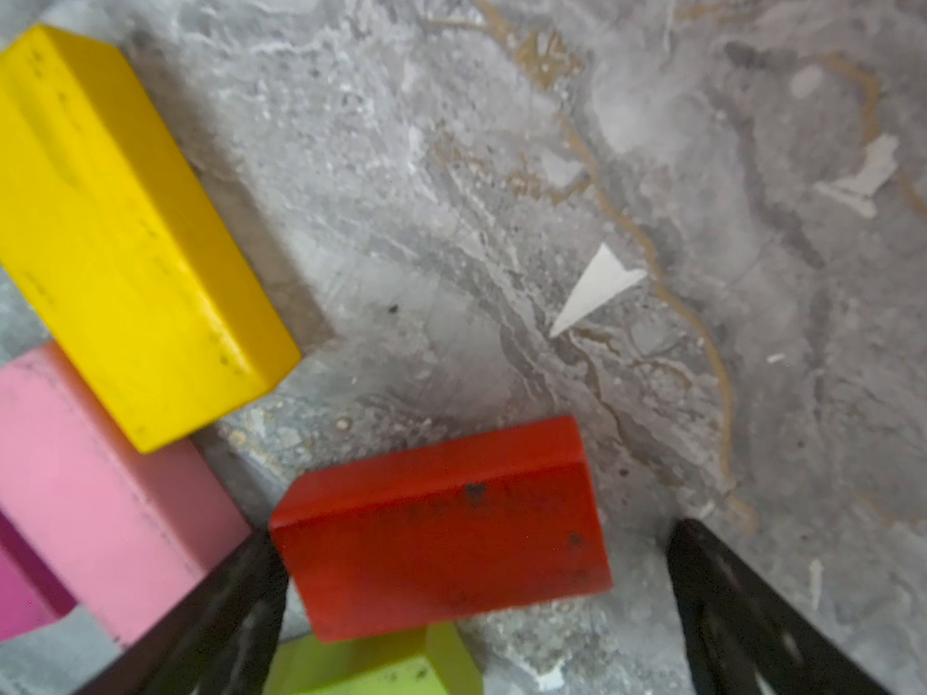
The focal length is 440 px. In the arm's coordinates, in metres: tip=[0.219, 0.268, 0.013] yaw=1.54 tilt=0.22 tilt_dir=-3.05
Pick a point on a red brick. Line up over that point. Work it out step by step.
Red brick: at (443, 524)
Spot straight below the gripper: (485, 549)
Error right in the picture ≈ -0.007 m
Error up in the picture ≈ 0.016 m
Picture right, in the arm's axes = (cos(yaw), sin(yaw)) = (cos(1.54), sin(1.54)) = (0.031, 1.000)
Picture up, in the arm's axes = (-sin(yaw), cos(yaw)) = (-1.000, 0.031)
Move = error right · picture right + error up · picture up = -0.007 · (0.031, 1.000) + 0.016 · (-1.000, 0.031) = (-0.016, -0.007) m
Goal = tip + move = (0.219, 0.268) + (-0.016, -0.007) = (0.203, 0.261) m
Distance to move = √((-0.016)² + (-0.007)²) = 0.017 m
Lined up before moving (within 0.02 m)? 0.017 < 0.02, so yes
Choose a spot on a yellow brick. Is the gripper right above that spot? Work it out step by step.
Yellow brick: at (93, 232)
Spot straight below the gripper: (485, 549)
Error right in the picture ≈ -0.062 m
Error up in the picture ≈ 0.065 m
Picture right, in the arm's axes = (cos(yaw), sin(yaw)) = (cos(1.54), sin(1.54)) = (0.031, 1.000)
Picture up, in the arm's axes = (-sin(yaw), cos(yaw)) = (-1.000, 0.031)
Move = error right · picture right + error up · picture up = -0.062 · (0.031, 1.000) + 0.065 · (-1.000, 0.031) = (-0.067, -0.060) m
Goal = tip + move = (0.219, 0.268) + (-0.067, -0.060) = (0.152, 0.208) m
Distance to move = √((-0.067)² + (-0.060)²) = 0.090 m
Lined up (within 0.02 m)? 0.090 ≥ 0.02, so no
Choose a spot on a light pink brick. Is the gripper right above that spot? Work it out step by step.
Light pink brick: at (78, 497)
Spot straight below the gripper: (485, 549)
Error right in the picture ≈ -0.076 m
Error up in the picture ≈ 0.019 m
Picture right, in the arm's axes = (cos(yaw), sin(yaw)) = (cos(1.54), sin(1.54)) = (0.031, 1.000)
Picture up, in the arm's axes = (-sin(yaw), cos(yaw)) = (-1.000, 0.031)
Move = error right · picture right + error up · picture up = -0.076 · (0.031, 1.000) + 0.019 · (-1.000, 0.031) = (-0.021, -0.075) m
Goal = tip + move = (0.219, 0.268) + (-0.021, -0.075) = (0.198, 0.193) m
Distance to move = √((-0.021)² + (-0.075)²) = 0.078 m
Lined up (within 0.02 m)? 0.078 ≥ 0.02, so no
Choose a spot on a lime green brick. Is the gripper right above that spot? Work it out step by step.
Lime green brick: at (370, 664)
Spot straight below the gripper: (485, 549)
Error right in the picture ≈ -0.023 m
Error up in the picture ≈ -0.019 m
Picture right, in the arm's axes = (cos(yaw), sin(yaw)) = (cos(1.54), sin(1.54)) = (0.031, 1.000)
Picture up, in the arm's axes = (-sin(yaw), cos(yaw)) = (-1.000, 0.031)
Move = error right · picture right + error up · picture up = -0.023 · (0.031, 1.000) + (-0.019) · (-1.000, 0.031) = (0.018, -0.024) m
Goal = tip + move = (0.219, 0.268) + (0.018, -0.024) = (0.237, 0.244) m
Distance to move = √(0.018² + (-0.024)²) = 0.030 m
Lined up (within 0.02 m)? 0.030 ≥ 0.02, so no
